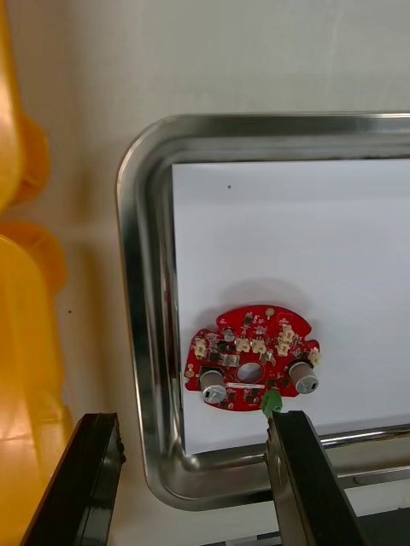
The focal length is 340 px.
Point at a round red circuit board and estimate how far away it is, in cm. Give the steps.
Pixel: (251, 358)
Endpoints: (187, 358), (319, 358)
Apparent size = 319 − 187 = 132 px
Physical size ≈ 9.1 cm
Distance from the camera = focal length × physical size ÷ apparent size = 340 × 9.1 ÷ 132 = 23.4 cm
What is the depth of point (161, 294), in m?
0.214
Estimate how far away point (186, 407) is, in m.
0.240
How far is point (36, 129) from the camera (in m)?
0.183
